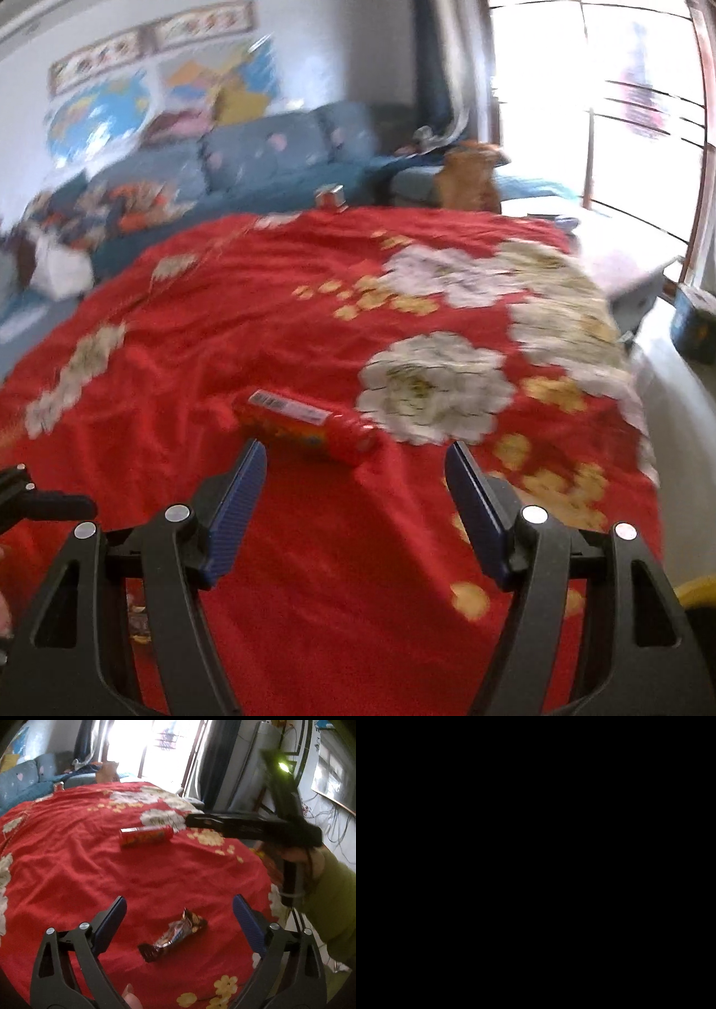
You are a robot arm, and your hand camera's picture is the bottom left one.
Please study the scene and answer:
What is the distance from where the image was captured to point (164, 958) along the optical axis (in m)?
0.105

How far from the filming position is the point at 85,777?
1.111m

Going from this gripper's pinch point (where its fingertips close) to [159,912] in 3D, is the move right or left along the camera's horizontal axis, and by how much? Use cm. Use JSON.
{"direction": "left", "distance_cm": 2.0}

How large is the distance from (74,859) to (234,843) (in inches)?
13.08

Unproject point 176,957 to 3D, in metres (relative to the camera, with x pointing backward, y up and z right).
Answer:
(-0.108, -0.092, -0.001)

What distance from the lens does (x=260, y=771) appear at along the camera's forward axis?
4.048 feet

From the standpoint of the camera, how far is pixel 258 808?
160.4cm

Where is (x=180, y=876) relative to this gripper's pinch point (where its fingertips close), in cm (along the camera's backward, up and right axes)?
(-6.4, 1.4, 0.4)

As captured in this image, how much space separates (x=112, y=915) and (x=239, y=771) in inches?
87.32

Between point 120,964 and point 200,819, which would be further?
point 200,819

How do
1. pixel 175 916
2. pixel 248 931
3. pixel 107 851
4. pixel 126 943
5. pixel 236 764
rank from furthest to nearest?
pixel 236 764 → pixel 107 851 → pixel 175 916 → pixel 126 943 → pixel 248 931

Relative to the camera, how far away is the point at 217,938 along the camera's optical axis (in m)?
0.131

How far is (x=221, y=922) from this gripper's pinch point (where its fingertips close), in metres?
0.068

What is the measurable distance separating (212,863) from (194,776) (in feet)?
6.289

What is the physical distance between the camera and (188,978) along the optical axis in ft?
0.302

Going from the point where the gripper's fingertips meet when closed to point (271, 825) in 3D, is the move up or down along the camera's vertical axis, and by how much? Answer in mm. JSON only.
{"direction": "up", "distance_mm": 68}

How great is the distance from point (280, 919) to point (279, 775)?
213 mm

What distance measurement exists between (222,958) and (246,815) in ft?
0.487

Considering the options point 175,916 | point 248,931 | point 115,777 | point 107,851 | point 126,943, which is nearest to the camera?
point 248,931

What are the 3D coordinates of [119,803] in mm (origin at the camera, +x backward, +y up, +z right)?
(-331, 160, -163)

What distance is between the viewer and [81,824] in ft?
0.724

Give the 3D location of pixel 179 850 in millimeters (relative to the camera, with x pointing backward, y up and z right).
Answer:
(-237, 20, 2)

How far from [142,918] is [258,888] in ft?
0.639

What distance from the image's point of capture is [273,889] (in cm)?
21.2

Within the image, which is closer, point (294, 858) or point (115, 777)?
point (294, 858)

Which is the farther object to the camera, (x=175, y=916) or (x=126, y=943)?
(x=175, y=916)

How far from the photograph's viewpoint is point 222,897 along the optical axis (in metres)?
0.181
